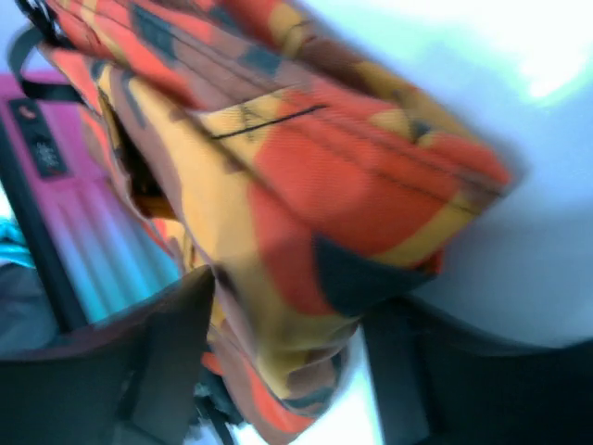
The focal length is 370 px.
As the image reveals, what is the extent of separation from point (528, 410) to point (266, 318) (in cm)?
8.1

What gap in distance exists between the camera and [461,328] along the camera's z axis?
0.275ft

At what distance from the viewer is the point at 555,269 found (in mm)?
89

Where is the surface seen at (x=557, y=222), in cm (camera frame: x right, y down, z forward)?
(6.1, -0.1, 8.6)

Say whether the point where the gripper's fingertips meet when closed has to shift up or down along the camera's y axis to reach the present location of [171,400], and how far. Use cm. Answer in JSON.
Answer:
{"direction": "down", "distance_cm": 2.5}

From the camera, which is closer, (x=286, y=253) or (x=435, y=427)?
(x=435, y=427)

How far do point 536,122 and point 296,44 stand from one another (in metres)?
0.069

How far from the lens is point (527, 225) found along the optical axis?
0.091m

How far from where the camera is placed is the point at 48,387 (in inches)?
1.92

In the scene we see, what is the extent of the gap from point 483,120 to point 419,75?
2.1 cm

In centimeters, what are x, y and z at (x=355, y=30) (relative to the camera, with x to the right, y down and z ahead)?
(1.7, -5.7, 10.7)

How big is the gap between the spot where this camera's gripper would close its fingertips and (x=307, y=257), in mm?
57

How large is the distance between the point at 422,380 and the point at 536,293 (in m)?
0.051

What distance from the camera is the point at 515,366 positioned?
1.65 inches

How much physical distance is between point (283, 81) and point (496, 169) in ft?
0.183

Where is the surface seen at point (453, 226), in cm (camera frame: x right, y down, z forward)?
(3.6, 0.0, 8.5)

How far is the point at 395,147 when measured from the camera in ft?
0.264

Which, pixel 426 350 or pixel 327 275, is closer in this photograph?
pixel 426 350

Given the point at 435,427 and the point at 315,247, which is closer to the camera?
the point at 435,427

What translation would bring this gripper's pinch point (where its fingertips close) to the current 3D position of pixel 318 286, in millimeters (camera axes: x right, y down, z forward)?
(10, -3, -52)

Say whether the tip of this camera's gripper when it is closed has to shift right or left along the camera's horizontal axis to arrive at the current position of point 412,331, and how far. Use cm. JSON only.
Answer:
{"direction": "right", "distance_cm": 3.1}

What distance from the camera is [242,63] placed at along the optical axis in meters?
0.101

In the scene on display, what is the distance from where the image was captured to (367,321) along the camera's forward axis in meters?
0.114

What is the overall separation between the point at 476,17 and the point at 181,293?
0.105m

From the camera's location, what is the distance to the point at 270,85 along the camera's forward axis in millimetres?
95
